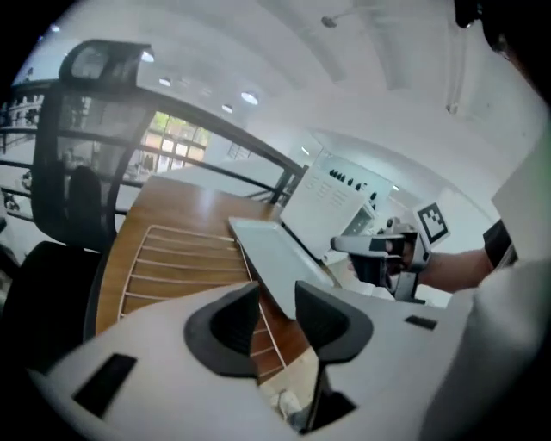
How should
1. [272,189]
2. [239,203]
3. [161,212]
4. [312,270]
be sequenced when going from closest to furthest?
[161,212] < [312,270] < [239,203] < [272,189]

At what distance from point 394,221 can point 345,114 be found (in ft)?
10.190

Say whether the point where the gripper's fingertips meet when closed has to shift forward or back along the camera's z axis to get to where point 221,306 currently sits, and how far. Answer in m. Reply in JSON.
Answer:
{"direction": "back", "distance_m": 0.048}

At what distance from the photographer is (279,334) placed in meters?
0.175

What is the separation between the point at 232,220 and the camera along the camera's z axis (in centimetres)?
36.5

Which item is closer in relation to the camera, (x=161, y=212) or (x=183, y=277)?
(x=183, y=277)

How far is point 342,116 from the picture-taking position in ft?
6.935

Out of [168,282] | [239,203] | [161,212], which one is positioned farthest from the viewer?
[239,203]

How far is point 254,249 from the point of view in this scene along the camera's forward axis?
1.106ft

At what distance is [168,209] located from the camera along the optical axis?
0.279 m

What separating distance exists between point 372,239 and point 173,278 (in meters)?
0.308

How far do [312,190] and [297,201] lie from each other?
7.3cm

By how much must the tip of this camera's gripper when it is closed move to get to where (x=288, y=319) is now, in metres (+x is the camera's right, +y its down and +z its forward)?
(0.017, 0.140, 0.098)

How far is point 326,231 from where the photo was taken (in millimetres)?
403

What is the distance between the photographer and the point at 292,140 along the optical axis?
10.636 ft

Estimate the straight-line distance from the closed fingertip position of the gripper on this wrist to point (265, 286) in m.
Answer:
0.158

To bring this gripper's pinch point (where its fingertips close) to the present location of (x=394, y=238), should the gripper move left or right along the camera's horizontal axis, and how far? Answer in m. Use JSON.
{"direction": "right", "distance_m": 0.161}

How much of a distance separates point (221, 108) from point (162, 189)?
20.453 ft

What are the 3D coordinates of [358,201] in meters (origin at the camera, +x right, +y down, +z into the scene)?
(0.242, -0.047, 0.339)

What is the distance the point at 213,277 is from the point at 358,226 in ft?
2.235

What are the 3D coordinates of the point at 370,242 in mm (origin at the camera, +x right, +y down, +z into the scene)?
(133, 34, 156)

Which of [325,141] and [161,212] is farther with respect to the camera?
[325,141]

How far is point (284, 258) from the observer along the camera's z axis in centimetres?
36.9

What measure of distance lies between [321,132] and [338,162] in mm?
1767

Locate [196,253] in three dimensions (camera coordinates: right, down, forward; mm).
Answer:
(-158, 72, 232)

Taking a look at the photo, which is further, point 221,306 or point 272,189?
point 272,189

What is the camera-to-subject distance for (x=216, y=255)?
10.12 inches
